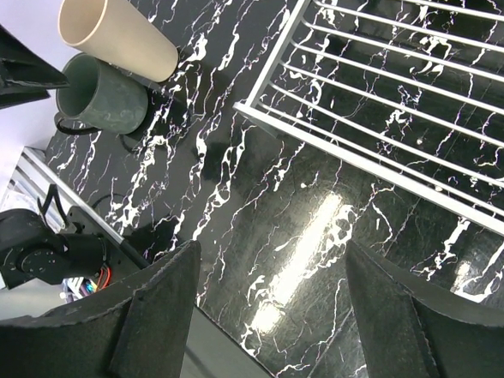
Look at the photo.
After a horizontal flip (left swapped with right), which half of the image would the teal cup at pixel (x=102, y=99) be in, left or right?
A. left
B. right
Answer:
B.
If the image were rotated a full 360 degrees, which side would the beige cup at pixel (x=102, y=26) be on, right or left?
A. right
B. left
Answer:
B.
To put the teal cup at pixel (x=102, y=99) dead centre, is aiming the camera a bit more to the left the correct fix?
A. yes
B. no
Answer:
A.
